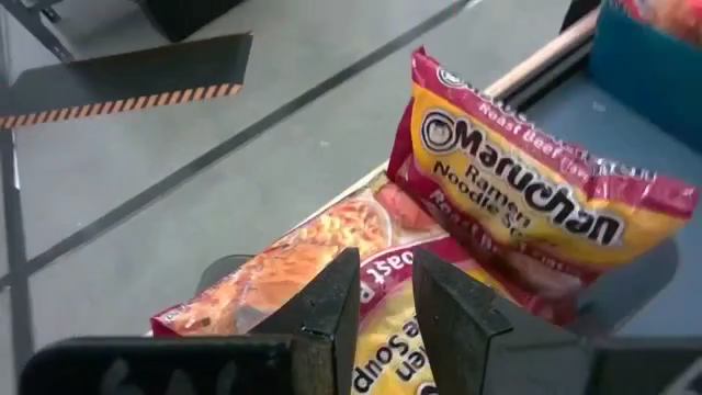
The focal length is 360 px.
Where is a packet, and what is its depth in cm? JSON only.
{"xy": [556, 213], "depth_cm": 14.3}
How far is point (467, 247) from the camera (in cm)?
18.4
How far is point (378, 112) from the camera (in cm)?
139.4
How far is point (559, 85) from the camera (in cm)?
30.7
